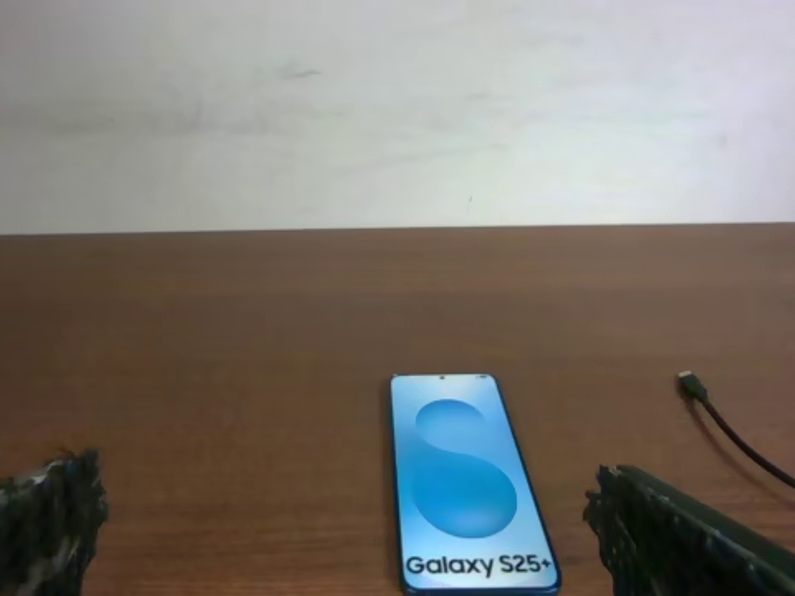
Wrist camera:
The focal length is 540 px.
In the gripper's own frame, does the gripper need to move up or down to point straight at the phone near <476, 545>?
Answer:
down
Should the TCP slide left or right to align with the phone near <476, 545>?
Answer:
right
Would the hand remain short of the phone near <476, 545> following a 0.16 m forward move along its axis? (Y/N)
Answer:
N
